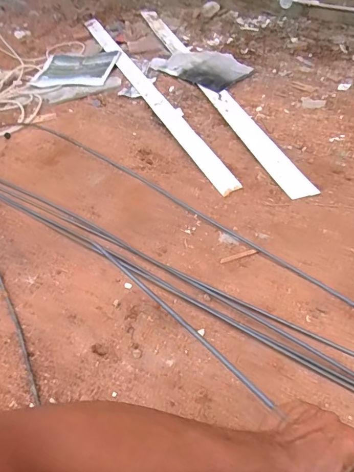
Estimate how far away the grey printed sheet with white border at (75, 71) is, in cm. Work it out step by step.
Edge pixels: (30, 84), (120, 52)
Actual size ≈ 41.5 cm
Apparent size = √((120 − 30)² + (84 − 52)²) = 96 px
Focal length ≈ 370 px
Depth = focal length × actual size ÷ apparent size = 370 × 41.5 ÷ 96 = 159.9 cm
